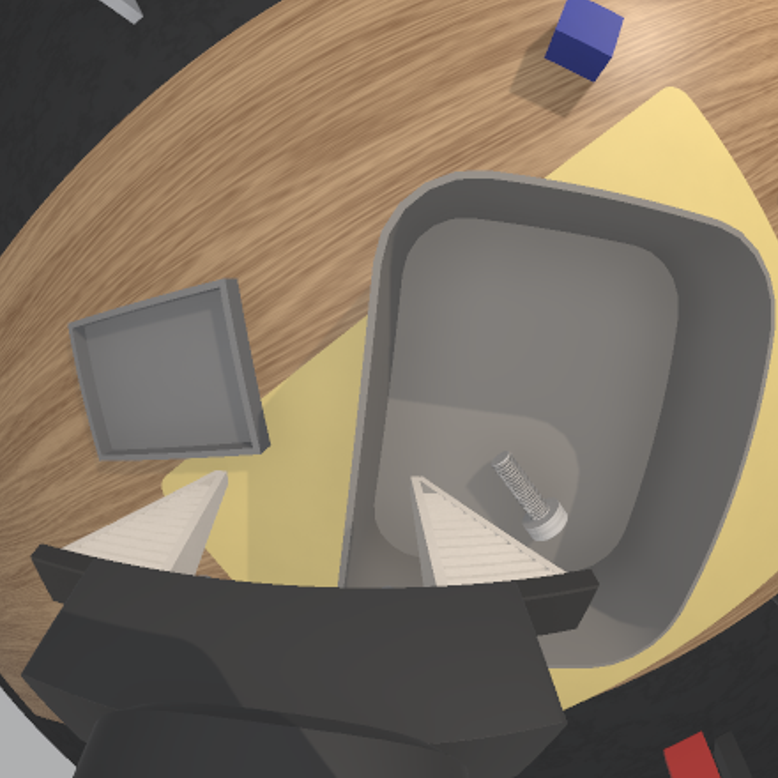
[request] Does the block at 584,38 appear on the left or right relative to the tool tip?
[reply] right
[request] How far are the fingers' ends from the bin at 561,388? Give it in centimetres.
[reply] 14.3cm
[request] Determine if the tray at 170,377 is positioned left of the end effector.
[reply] yes
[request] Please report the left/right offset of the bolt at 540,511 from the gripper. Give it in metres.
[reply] 0.107m right
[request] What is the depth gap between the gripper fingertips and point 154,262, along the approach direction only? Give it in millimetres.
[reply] 141mm
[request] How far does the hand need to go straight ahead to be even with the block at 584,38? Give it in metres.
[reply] 0.082m
